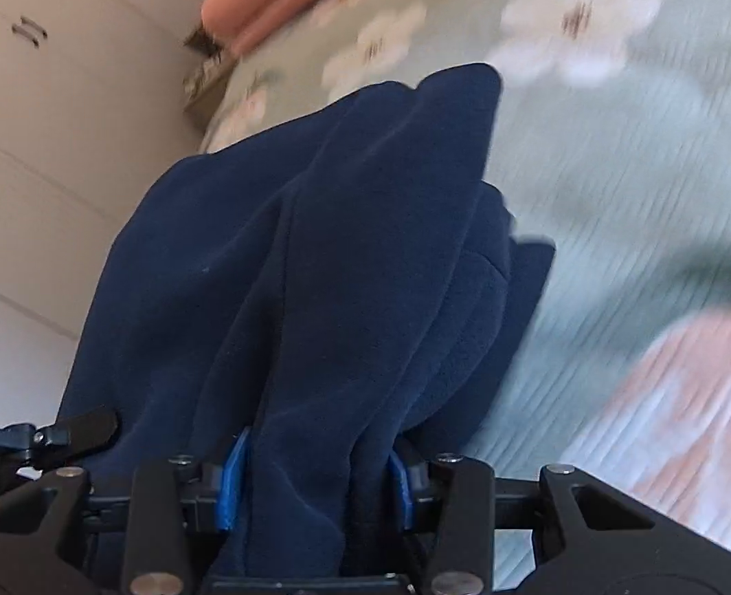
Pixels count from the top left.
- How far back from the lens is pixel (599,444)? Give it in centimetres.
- 23.7 cm.
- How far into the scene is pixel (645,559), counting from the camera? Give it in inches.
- About 2.4 in from the camera.
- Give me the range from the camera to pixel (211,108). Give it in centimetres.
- The depth is 180.7 cm.
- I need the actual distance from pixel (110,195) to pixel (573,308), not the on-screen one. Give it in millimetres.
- About 1577 mm.
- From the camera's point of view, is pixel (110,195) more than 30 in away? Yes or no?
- Yes
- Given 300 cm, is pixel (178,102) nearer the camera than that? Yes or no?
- Yes
